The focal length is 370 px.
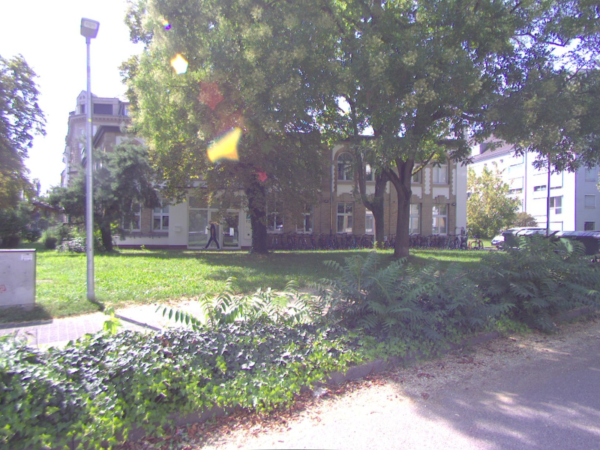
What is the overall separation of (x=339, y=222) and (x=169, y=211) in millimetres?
13522

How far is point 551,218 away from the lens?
4688 cm

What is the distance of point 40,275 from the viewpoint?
8.95m

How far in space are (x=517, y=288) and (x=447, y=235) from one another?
20720mm

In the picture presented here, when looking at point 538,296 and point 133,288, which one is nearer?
point 538,296

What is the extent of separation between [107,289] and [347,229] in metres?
20.4

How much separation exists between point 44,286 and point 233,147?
5.12m

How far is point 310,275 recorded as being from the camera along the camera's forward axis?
943 centimetres

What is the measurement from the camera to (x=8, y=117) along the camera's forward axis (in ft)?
76.2

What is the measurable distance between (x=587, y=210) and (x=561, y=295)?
50088 mm

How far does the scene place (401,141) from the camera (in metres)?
6.27

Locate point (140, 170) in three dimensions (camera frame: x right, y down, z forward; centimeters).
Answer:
(-874, -287, 2007)

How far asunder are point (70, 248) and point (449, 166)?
969 inches

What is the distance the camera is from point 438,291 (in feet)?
15.0

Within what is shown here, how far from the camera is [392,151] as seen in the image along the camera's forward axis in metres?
6.29

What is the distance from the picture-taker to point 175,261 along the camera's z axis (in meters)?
13.2

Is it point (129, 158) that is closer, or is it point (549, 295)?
point (549, 295)

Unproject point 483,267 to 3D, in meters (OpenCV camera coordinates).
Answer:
(2.71, 0.61, 5.50)

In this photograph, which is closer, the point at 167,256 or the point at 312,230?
the point at 167,256

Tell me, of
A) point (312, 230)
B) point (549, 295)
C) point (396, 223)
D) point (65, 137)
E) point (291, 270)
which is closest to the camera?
point (549, 295)

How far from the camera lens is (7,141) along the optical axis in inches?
970

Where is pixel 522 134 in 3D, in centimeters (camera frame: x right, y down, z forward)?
(362, -141, 604)

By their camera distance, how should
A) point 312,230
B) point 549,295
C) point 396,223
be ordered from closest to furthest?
point 549,295 → point 396,223 → point 312,230
